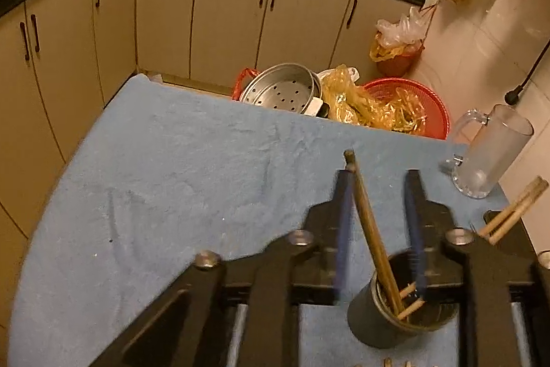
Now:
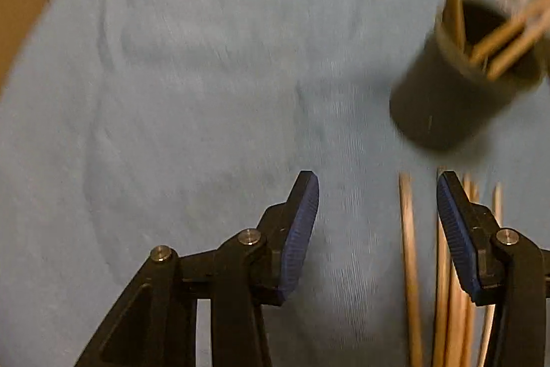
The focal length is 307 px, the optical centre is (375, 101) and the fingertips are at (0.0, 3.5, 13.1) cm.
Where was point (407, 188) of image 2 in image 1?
out of view
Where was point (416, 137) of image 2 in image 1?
[367, 342]
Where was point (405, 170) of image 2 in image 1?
[358, 363]
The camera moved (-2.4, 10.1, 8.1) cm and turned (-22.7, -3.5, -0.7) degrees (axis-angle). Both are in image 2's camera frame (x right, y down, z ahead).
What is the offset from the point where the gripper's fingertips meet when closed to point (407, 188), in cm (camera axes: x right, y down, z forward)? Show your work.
In image 1: out of view, so can't triangulate
Estimated depth ≈ 20.9 cm
Right of the camera ≈ 2.2 cm
Down from the camera ≈ 6.1 cm
Offset = (right, down, depth) - fingertips = (2.2, 6.1, 20.9) - (0.0, 3.5, 13.1) = (2.2, 2.6, 7.8) cm
Between the fingers? no
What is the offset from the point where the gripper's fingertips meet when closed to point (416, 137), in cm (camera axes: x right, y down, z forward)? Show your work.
In image 1: (367, 342)
Lens distortion: too large to triangulate
Estimated depth ≈ 22.3 cm
Right of the camera = (x - centre x) · depth / focal length = (416 - 375) · 22.3 / 307 = 3.0 cm
Down from the camera = (y - centre y) · depth / focal length = (137 - 101) · 22.3 / 307 = 2.6 cm
Offset = (right, down, depth) - fingertips = (3.0, 2.6, 22.3) - (0.0, 3.5, 13.1) = (3.0, -0.9, 9.2) cm
Between the fingers? no
